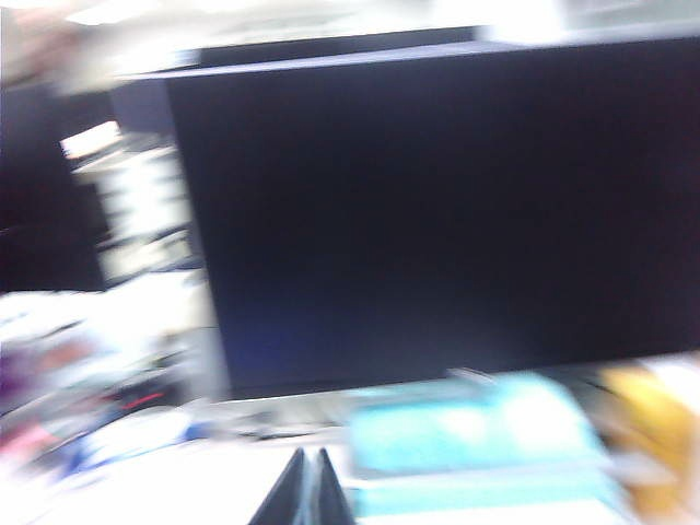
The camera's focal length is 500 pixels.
The range from the camera to pixel column 385, row 101 is 0.417 m.
The picture puts pixel column 18, row 101 at a depth of 0.696 m.
The distance separating pixel column 463, row 179 and pixel column 144, row 450 is roughly 0.570 m.
From the lens, pixel column 463, row 179 is about 0.439 m away.
